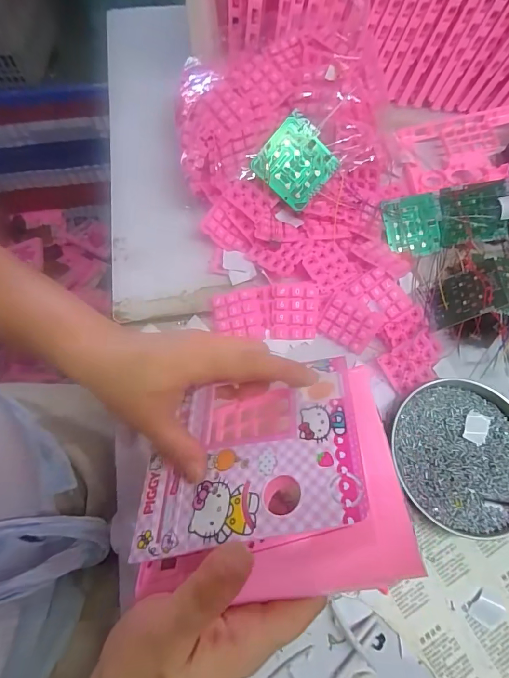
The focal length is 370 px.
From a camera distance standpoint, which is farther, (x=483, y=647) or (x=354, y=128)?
(x=354, y=128)

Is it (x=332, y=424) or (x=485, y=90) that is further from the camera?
(x=485, y=90)

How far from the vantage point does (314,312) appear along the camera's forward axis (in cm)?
38.7

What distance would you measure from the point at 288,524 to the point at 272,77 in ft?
1.447

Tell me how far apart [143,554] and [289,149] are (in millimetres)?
376

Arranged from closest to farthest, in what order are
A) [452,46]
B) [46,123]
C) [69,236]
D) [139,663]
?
[139,663] → [452,46] → [46,123] → [69,236]

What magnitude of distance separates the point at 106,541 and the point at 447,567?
29.4 centimetres

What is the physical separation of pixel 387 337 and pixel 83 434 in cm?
35.0

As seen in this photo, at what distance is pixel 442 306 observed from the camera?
0.390m

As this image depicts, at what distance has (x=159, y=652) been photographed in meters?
0.172

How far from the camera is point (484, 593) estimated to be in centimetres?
31.3

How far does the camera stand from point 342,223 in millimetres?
398

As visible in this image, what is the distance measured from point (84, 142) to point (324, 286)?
97.1 centimetres

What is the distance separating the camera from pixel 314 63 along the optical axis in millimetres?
407

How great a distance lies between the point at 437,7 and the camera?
40.7 cm

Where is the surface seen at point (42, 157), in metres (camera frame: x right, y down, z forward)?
(-0.608, -0.525, 1.052)

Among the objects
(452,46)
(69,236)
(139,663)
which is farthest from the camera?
(69,236)

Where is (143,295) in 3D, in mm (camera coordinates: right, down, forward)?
(-121, -49, 401)

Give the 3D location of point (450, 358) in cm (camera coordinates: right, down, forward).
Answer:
(20.9, 2.0, 38.7)

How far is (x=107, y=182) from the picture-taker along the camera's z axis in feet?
3.764

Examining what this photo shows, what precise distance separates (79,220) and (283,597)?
1317 mm

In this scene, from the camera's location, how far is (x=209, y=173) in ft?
1.346

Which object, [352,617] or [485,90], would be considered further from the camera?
[485,90]
